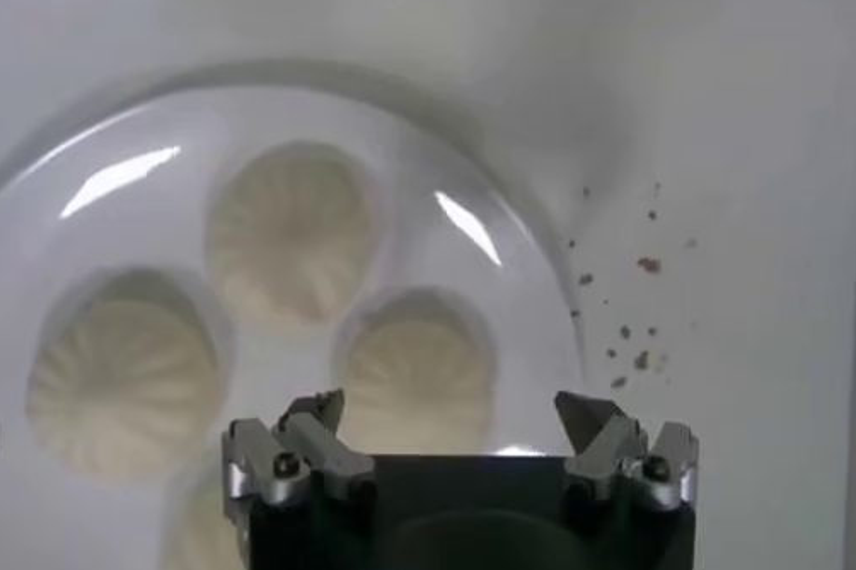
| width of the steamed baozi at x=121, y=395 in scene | 3.2 in |
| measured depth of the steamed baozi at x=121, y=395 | 10.4 in |
